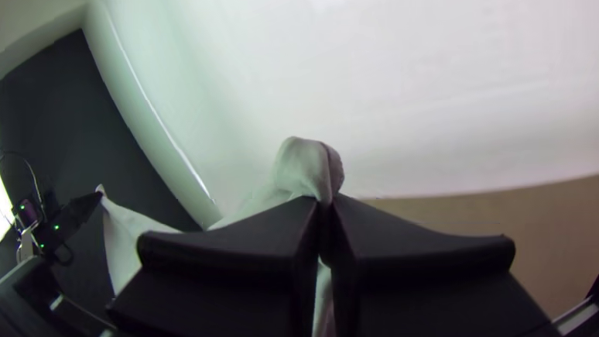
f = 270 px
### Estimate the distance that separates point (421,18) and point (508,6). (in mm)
It comes to 178 millimeters.

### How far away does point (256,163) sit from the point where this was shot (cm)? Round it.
It's 97 centimeters away.

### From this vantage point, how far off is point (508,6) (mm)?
Maybe 295 millimeters.

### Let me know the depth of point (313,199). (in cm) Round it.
The depth is 9 centimeters.

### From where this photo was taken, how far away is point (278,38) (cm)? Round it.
Roughly 59 centimeters.

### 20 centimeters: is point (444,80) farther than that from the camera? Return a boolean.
True

